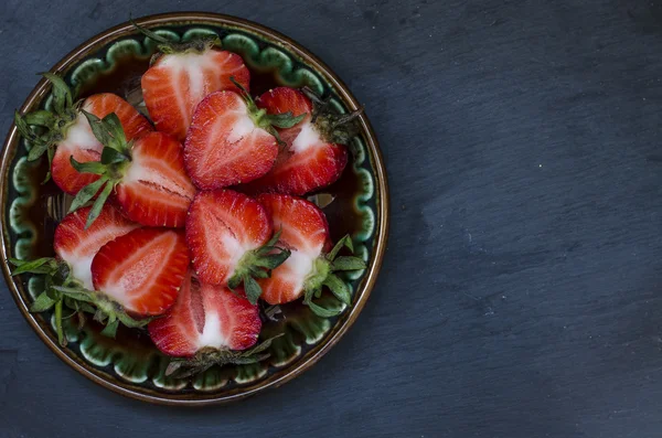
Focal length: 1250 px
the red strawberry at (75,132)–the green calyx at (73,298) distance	7 cm
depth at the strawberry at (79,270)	50 cm
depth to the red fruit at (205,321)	50 cm
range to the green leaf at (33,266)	50 cm
